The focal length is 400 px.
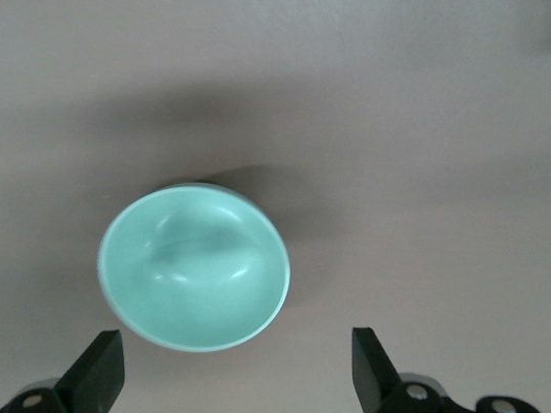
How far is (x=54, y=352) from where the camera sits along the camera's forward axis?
37.0 centimetres

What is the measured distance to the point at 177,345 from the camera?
12.15 inches

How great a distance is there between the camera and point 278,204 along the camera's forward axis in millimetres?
317

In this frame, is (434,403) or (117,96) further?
(117,96)

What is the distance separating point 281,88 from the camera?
28.2cm

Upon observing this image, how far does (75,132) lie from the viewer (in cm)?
29.1

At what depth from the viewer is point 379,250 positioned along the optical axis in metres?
0.334

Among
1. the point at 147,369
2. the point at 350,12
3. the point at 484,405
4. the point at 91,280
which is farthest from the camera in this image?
the point at 147,369

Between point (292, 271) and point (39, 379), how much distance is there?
0.882ft

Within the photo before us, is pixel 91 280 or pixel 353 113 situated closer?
pixel 353 113

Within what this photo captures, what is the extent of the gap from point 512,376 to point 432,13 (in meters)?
0.337

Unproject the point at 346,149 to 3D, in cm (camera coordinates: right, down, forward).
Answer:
(5.3, -4.3, 30.0)

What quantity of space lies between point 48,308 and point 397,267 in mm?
307

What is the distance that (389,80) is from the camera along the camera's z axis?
282 mm

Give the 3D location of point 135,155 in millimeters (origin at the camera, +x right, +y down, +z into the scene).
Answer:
(-106, -39, 299)

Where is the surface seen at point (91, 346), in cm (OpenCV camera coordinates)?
(-6.2, 4.7, 13.5)

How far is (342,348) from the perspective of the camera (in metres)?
0.373

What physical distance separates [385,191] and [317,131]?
7.2 cm

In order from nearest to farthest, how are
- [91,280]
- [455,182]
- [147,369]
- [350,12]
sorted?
[350,12] → [455,182] → [91,280] → [147,369]

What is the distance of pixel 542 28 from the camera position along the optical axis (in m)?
0.270

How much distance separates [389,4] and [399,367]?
312 mm

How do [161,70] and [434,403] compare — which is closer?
[434,403]

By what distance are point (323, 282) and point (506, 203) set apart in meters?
0.159
